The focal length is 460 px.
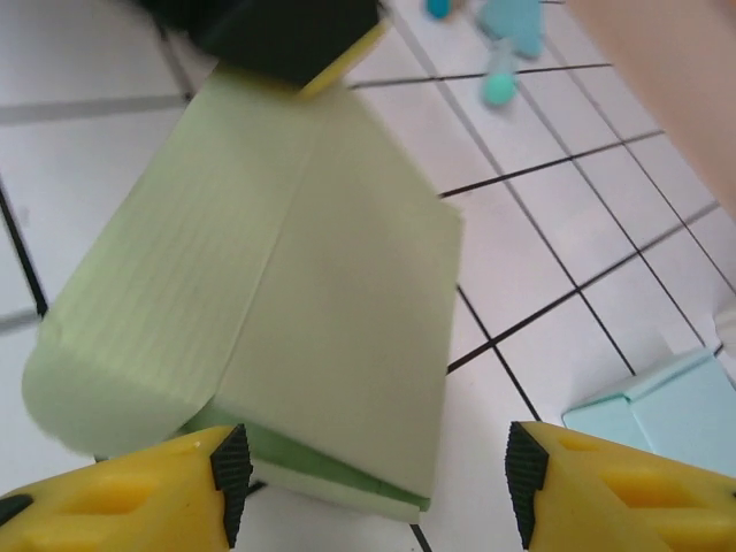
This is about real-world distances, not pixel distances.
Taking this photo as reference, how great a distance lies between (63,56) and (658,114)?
58.1cm

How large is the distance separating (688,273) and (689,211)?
0.092 m

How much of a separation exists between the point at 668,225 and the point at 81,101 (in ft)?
1.540

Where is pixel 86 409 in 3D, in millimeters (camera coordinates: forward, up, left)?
(98, -28, 61)

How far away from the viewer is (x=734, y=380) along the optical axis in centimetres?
35.8

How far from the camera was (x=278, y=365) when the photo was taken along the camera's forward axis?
0.123m

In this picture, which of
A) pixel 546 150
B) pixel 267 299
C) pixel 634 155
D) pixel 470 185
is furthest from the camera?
pixel 634 155

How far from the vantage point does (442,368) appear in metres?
0.200

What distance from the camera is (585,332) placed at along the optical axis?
0.310 meters

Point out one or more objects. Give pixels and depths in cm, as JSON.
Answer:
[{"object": "light blue box", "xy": [667, 407], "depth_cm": 24.9}]

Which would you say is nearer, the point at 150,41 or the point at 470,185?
the point at 150,41

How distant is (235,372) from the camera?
0.112m

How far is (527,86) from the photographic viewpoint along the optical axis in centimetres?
42.4

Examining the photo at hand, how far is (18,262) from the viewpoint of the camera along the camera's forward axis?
182mm

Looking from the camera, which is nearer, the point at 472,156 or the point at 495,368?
the point at 495,368

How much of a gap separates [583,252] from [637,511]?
1.057 ft

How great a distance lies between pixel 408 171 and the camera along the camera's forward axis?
8.11 inches

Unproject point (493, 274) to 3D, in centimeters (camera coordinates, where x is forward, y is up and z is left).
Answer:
(29.7, 0.4, -8.2)
